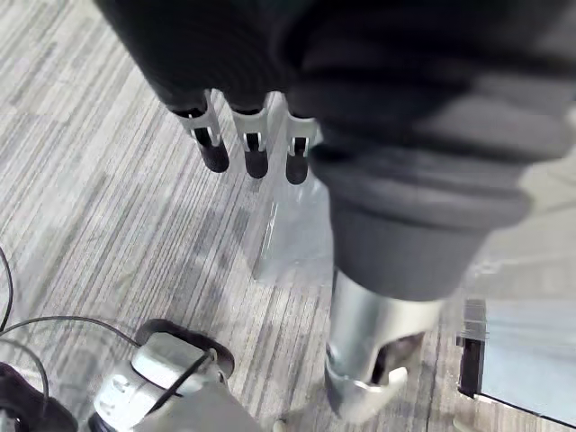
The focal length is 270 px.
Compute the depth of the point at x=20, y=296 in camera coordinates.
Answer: about 0.510 metres
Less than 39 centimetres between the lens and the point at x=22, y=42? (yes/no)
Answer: no
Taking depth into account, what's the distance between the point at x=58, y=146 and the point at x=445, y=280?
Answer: about 0.768 metres
